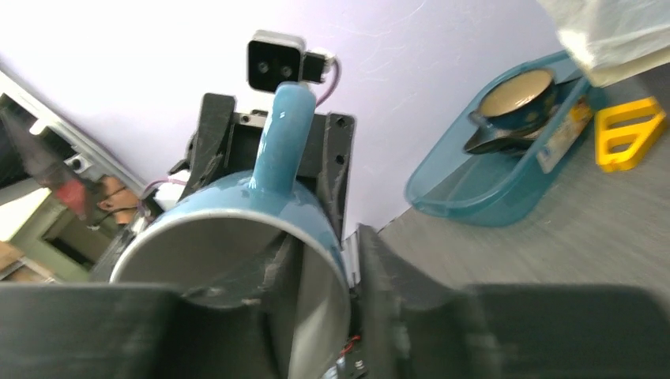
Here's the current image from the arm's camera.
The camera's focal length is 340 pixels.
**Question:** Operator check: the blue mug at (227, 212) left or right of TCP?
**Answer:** left

